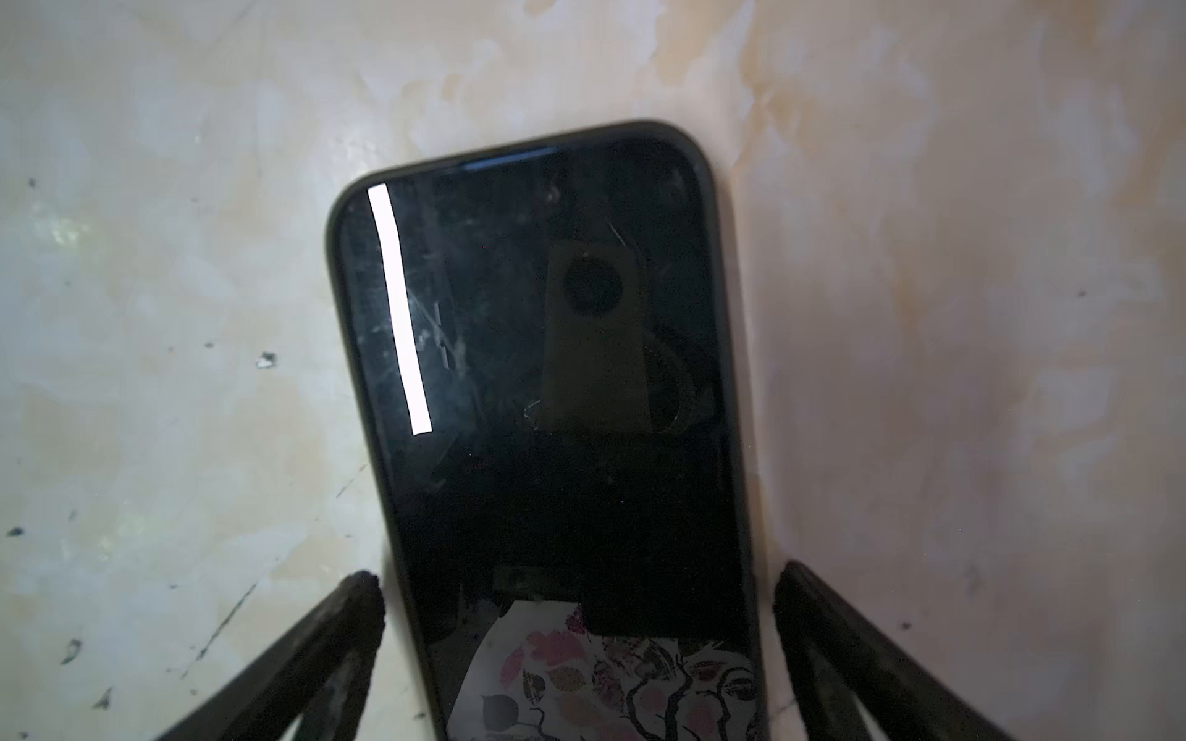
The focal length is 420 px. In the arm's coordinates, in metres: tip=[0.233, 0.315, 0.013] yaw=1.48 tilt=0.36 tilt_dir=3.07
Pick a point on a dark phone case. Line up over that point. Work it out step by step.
Dark phone case: at (640, 129)
Going straight down, the gripper lands at: (571, 585)
Error right in the picture ≈ 0.015 m
Error up in the picture ≈ 0.093 m
Picture right, in the arm's axes = (cos(yaw), sin(yaw)) = (cos(1.48), sin(1.48)) = (0.091, 0.996)
Picture up, in the arm's axes = (-sin(yaw), cos(yaw)) = (-0.996, 0.091)
Move = error right × picture right + error up × picture up = 0.015 × (0.091, 0.996) + 0.093 × (-0.996, 0.091) = (-0.091, 0.023) m
Goal = tip + move = (0.233, 0.315) + (-0.091, 0.023) = (0.142, 0.338) m
Length of the move = √((-0.091)² + 0.023²) = 0.094 m
Lined up to begin with (within 0.02 m)? 0.094 ≥ 0.02, so no
